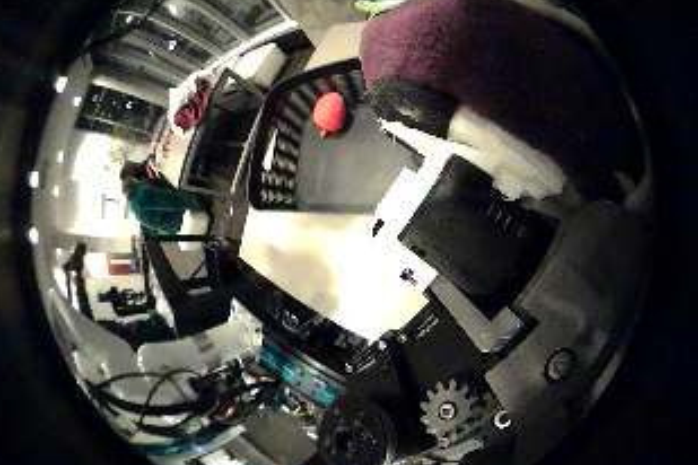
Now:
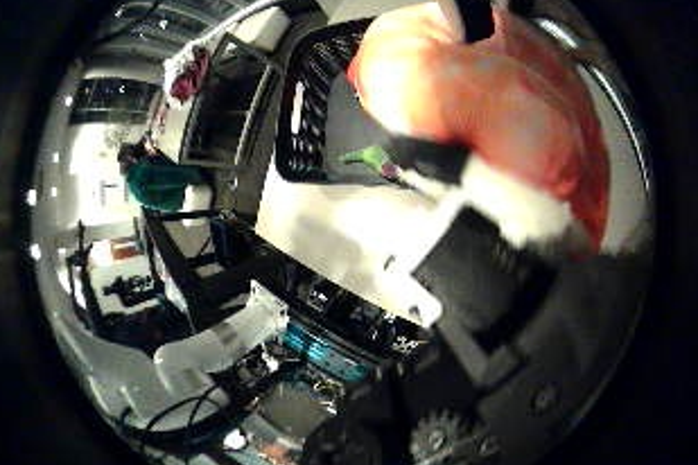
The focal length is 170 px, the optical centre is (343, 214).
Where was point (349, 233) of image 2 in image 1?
[316, 257]
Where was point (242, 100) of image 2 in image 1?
[241, 132]
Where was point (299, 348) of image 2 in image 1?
[273, 367]
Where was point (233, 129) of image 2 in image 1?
[231, 159]
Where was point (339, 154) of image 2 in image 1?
[309, 186]
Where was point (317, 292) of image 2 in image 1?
[290, 313]
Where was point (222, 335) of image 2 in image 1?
[202, 344]
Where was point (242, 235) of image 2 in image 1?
[234, 263]
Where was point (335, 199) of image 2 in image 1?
[304, 226]
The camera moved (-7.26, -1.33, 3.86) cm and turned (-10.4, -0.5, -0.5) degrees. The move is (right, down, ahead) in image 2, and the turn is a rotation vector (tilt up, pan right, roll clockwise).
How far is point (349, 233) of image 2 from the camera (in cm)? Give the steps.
In image 1: (316, 257)
Lens distortion: small
With the camera's turn undone = (316, 257) rotated by (10.4, 0.5, 0.5) degrees = (318, 225)
Shift in x = 318 - 349 = -31 px
Pixels from centre = 318 - 343 = -25 px
Depth = (focal length · move right - pixels from centre · move ahead) / shift = (170 · (-7.26) - (-25) · 3.86) / (-31) = (-1234.2 - (-96.5)) / (-31) = -1137.7 / (-31) = 36.7 cm
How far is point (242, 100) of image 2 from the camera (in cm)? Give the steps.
In image 1: (241, 132)
Lens distortion: too large to triangulate
Estimated depth ≈ 135.6 cm
